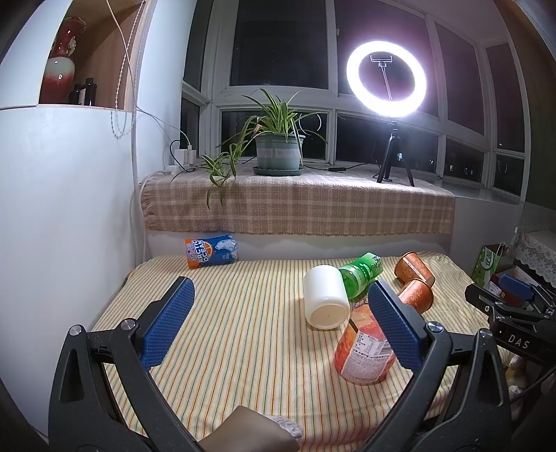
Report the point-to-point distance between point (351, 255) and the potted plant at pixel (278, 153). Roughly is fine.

About 34 cm apart.

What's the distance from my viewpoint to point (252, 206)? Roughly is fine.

Close to 50 cm.

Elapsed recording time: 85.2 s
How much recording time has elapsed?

The elapsed recording time is 85.2 s.

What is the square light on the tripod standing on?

The light is round; it's on the windowsill.

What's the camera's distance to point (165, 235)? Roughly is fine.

Maybe 52 cm.

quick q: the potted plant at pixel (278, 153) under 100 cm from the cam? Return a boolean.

True

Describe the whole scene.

A robot gripper reaches over a table with a striped cloth, where several cans, bottles or similar containers and a small blue package are lying or standing. Behind it, a cloth-covered windowsill holds a leafy plant in a pot and a lit lamp on a tripod. The tall windows are dark, and a second gripper is partly visible at the right.

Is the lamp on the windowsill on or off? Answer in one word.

On

